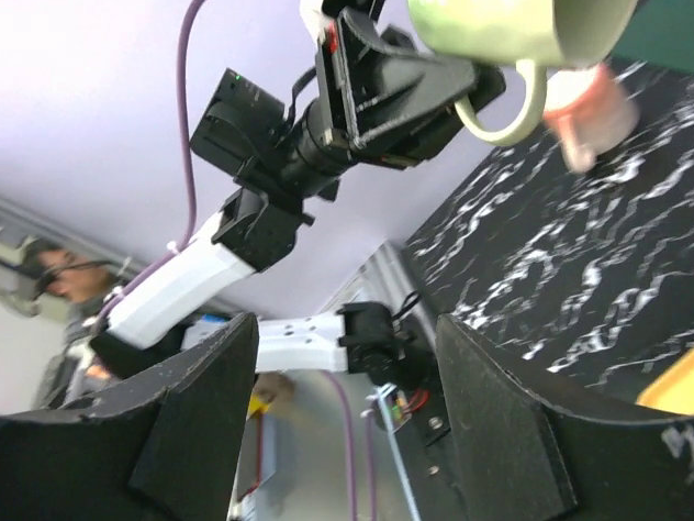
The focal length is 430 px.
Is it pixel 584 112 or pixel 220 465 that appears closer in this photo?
pixel 220 465

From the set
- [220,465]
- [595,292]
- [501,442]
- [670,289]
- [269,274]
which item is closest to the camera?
[501,442]

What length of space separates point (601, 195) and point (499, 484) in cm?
52.3

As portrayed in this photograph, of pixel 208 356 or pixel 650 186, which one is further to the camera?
pixel 650 186

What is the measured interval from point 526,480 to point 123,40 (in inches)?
27.41

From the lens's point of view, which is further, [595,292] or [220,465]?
[595,292]

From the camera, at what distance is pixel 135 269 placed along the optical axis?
75.2cm

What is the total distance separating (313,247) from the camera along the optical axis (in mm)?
825

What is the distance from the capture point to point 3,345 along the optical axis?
1.591 meters

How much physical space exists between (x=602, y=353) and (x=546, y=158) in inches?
12.04

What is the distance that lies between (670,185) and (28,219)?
0.879 m

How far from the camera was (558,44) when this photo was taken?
0.184 metres

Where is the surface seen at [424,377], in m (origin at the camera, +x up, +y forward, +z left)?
(-0.155, 0.566, -0.102)

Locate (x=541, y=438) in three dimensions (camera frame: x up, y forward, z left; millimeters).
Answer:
(-27, 65, -30)

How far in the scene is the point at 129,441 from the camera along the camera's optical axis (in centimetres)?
6.3

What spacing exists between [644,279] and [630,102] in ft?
0.782

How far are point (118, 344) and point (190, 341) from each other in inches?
3.24

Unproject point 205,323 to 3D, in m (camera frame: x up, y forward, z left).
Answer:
(-0.078, 0.530, 0.174)

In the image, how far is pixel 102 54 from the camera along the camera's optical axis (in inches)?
23.13

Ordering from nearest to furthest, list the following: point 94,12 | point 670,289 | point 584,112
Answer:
point 670,289 < point 584,112 < point 94,12

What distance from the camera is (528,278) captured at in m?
0.537

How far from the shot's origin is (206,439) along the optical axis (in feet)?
0.313

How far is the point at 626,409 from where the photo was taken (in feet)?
0.213
